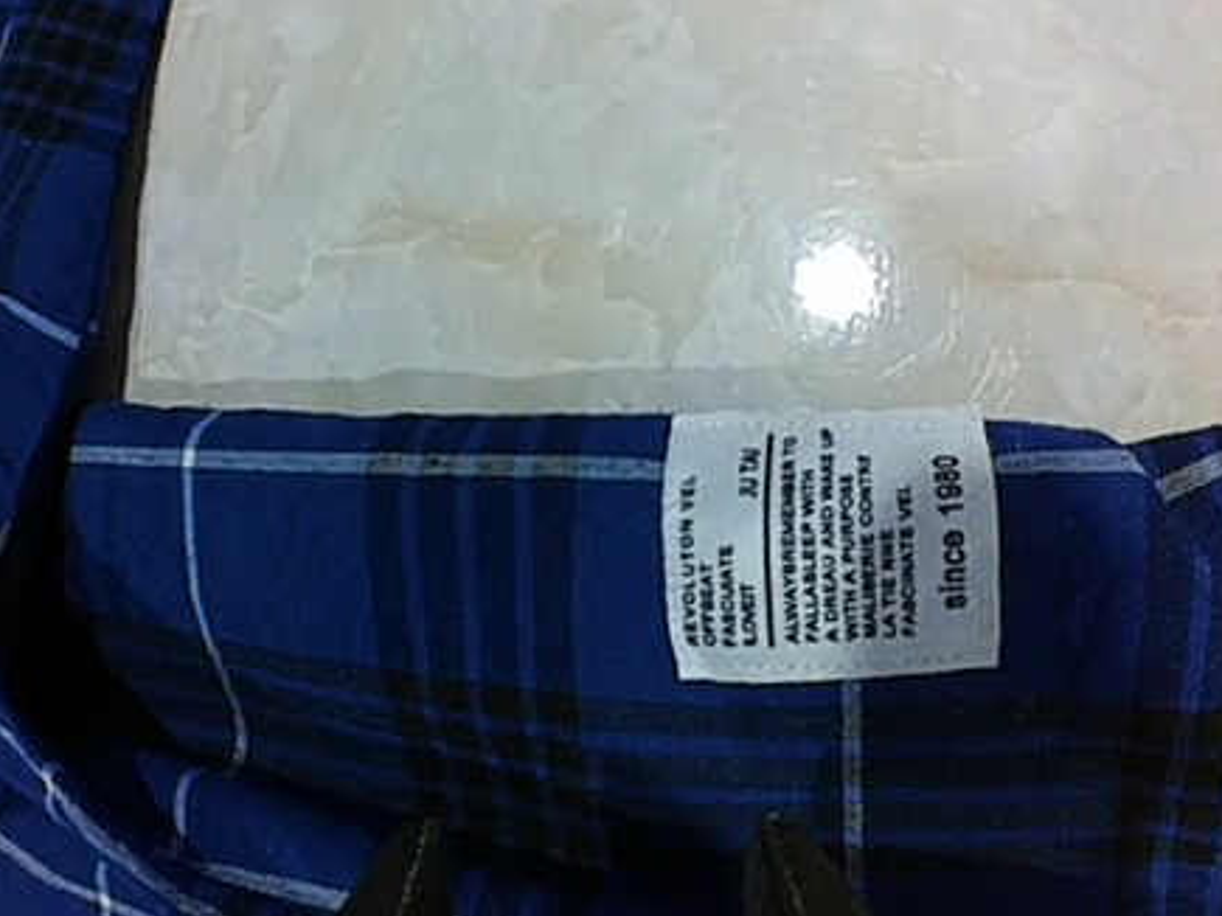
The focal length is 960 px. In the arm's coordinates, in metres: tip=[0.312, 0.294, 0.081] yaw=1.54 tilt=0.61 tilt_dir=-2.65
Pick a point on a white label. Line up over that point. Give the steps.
White label: pixel (827, 538)
Spot straight below the gripper: (702, 740)
Offset right in the picture ≈ 0.019 m
Offset up in the picture ≈ 0.032 m
Picture right, in the arm's axes = (cos(yaw), sin(yaw)) = (cos(1.54), sin(1.54)) = (0.031, 1.000)
Picture up, in the arm's axes = (-sin(yaw), cos(yaw)) = (-1.000, 0.031)
Move = offset right × picture right + offset up × picture up = 0.019 × (0.031, 1.000) + 0.032 × (-1.000, 0.031) = (-0.031, 0.020) m
Goal = tip + move = (0.312, 0.294) + (-0.031, 0.020) = (0.281, 0.314) m
Length of the move = √((-0.031)² + 0.020²) = 0.037 m
Lined up already (within 0.02 m)? 0.037 ≥ 0.02, so no
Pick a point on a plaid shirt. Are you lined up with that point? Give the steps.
Plaid shirt: pixel (60, 776)
Spot straight below the gripper: (702, 740)
Offset right in the picture ≈ -0.114 m
Offset up in the picture ≈ -0.016 m
Picture right, in the arm's axes = (cos(yaw), sin(yaw)) = (cos(1.54), sin(1.54)) = (0.031, 1.000)
Picture up, in the arm's axes = (-sin(yaw), cos(yaw)) = (-1.000, 0.031)
Move = offset right × picture right + offset up × picture up = -0.114 × (0.031, 1.000) + (-0.016) × (-1.000, 0.031) = (0.012, -0.114) m
Goal = tip + move = (0.312, 0.294) + (0.012, -0.114) = (0.324, 0.180) m
Length of the move = √(0.012² + (-0.114)²) = 0.115 m
Lined up (within 0.02 m)? 0.115 ≥ 0.02, so no
